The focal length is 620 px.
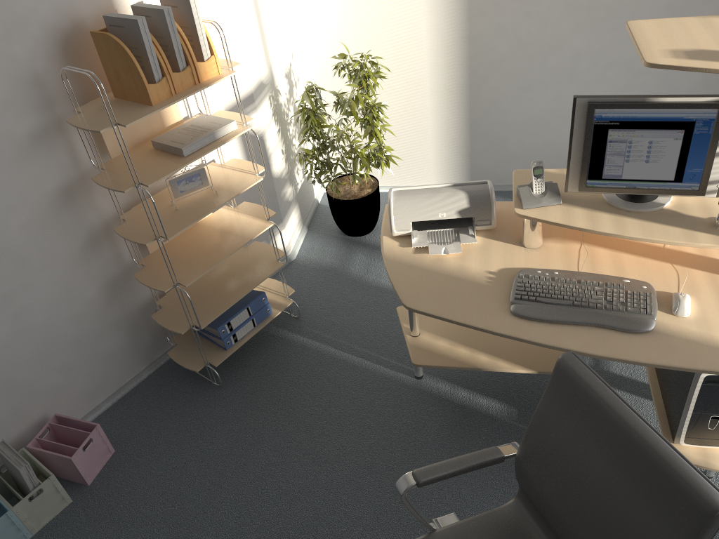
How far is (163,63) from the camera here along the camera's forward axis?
234cm

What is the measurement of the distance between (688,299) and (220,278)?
2074mm

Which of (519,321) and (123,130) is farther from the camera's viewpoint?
(123,130)

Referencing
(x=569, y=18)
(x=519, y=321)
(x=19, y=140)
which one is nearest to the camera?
(x=519, y=321)

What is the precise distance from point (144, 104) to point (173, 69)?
0.63 feet

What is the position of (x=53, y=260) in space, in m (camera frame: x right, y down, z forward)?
(-1.28, -0.04, 2.61)

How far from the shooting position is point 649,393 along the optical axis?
272 centimetres

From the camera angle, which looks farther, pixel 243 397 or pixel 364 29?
pixel 364 29

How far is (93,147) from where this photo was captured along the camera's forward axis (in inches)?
102

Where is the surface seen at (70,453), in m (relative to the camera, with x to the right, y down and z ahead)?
(-1.23, 0.79, 2.66)

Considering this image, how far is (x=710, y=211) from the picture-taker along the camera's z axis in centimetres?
222

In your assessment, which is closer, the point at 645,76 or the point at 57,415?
the point at 57,415

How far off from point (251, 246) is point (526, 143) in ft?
6.18

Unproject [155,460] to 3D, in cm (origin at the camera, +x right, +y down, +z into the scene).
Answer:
(-90, 84, 275)

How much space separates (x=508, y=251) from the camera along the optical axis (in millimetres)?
2435

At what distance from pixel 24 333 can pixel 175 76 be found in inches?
49.0

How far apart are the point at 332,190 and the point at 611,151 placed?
1.88 meters

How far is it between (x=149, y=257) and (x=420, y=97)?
6.47ft

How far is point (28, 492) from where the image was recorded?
253 centimetres

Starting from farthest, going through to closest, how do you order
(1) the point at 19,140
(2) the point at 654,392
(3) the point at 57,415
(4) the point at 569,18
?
(4) the point at 569,18 > (3) the point at 57,415 > (2) the point at 654,392 > (1) the point at 19,140

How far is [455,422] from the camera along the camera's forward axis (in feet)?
8.92

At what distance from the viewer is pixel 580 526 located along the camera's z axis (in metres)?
1.52

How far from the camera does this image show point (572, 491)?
1536 millimetres
